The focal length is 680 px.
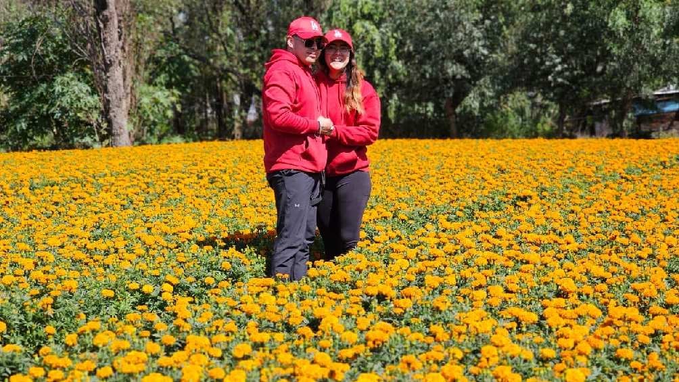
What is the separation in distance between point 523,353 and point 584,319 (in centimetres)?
79

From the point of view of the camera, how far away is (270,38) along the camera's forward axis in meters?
21.2

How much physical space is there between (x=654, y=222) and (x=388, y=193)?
2.87 m

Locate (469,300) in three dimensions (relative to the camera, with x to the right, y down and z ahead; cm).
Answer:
(75, 64, 394)

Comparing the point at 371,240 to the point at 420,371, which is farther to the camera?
the point at 371,240

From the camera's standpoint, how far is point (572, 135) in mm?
22469

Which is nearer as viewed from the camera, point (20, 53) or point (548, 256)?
point (548, 256)

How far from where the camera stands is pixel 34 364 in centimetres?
325

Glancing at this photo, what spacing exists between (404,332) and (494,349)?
479 mm

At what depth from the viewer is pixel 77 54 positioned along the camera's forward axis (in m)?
16.9

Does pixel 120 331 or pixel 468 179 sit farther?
pixel 468 179

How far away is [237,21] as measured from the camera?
21594mm

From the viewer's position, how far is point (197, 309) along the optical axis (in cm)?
385

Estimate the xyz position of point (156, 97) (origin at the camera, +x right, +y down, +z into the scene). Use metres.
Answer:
(-4.86, -2.50, 17.98)

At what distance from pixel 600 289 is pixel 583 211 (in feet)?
8.34

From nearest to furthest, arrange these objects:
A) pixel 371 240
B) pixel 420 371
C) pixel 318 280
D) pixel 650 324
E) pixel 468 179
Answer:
pixel 420 371, pixel 650 324, pixel 318 280, pixel 371 240, pixel 468 179

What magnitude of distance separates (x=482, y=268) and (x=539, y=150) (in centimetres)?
771

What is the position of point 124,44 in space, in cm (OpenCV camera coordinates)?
(-518, -354, 1634)

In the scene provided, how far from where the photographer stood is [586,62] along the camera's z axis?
1919 cm

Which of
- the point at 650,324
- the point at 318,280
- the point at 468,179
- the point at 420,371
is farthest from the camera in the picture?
the point at 468,179

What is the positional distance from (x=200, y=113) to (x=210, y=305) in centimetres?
2154

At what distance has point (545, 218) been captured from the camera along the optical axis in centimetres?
631

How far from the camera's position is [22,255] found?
505 centimetres
